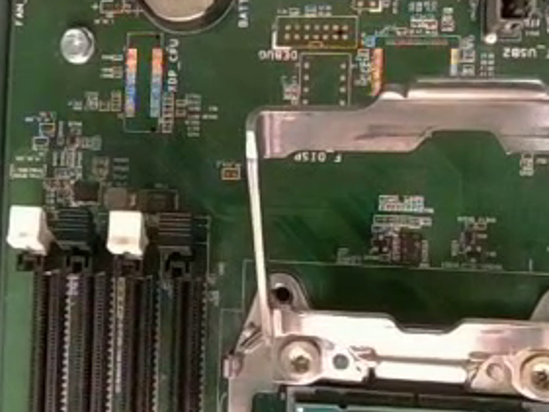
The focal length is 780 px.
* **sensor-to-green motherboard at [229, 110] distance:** 162 millimeters
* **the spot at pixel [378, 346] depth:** 151 millimeters
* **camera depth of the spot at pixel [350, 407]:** 155 millimeters
